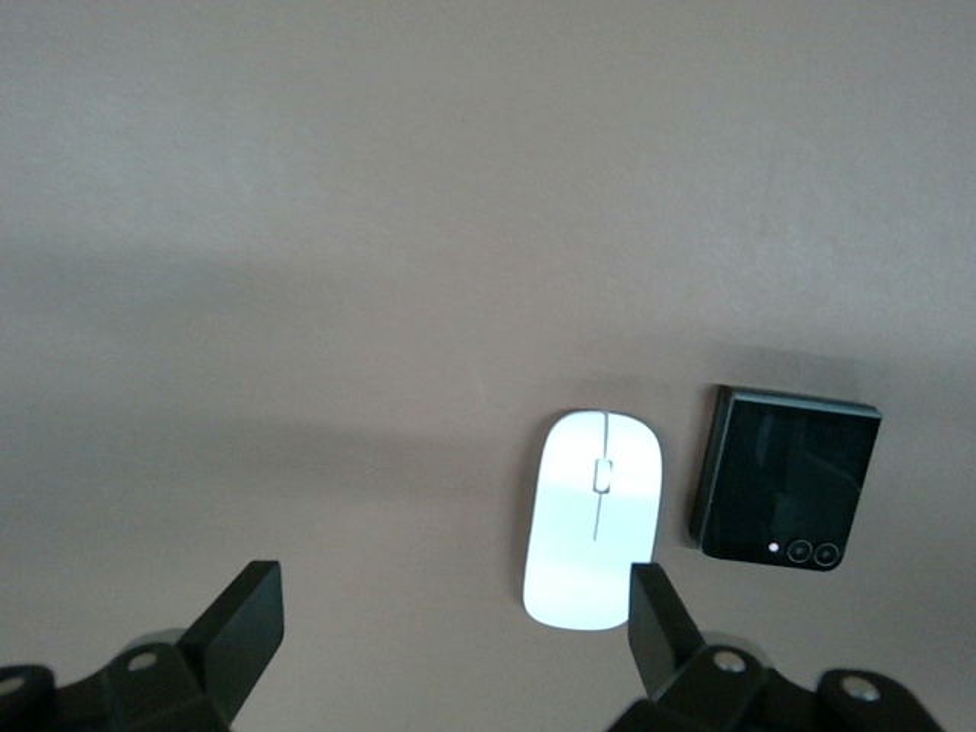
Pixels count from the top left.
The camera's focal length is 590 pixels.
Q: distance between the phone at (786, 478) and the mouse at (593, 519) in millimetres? 94 millimetres or so.
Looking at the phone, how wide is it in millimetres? That'd be about 75 millimetres.
